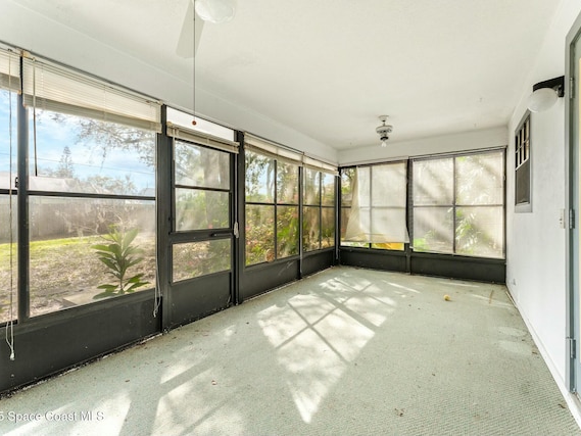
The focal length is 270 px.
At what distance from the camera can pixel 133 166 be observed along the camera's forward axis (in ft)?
8.18

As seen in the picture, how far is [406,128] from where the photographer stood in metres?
4.45

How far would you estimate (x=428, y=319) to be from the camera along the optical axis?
3025 mm

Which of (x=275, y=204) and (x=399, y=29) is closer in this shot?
(x=399, y=29)

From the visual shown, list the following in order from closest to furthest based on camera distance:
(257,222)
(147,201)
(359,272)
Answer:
(147,201), (257,222), (359,272)

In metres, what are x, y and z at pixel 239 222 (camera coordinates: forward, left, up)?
(3.55, 0.68, -0.05)

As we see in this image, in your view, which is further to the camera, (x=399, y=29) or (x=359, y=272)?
(x=359, y=272)

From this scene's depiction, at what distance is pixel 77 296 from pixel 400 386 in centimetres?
255

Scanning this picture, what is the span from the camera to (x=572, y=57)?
5.24 ft

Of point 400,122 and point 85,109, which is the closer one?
point 85,109

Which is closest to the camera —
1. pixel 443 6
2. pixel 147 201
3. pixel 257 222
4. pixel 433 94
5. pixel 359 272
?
pixel 443 6

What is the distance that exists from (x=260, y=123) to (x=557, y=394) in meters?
4.01

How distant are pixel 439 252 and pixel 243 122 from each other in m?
4.16

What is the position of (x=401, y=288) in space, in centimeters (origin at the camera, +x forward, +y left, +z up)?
(425, -178, -113)

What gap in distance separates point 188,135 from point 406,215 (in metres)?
4.25

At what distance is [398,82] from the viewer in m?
2.89

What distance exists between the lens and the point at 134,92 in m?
2.46

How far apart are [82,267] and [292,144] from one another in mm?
3421

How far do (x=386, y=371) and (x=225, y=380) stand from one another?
1208mm

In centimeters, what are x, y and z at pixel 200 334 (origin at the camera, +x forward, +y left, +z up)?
(269, 90, -117)

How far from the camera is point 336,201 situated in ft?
19.9

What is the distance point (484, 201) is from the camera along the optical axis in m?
4.56

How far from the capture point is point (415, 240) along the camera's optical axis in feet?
17.1
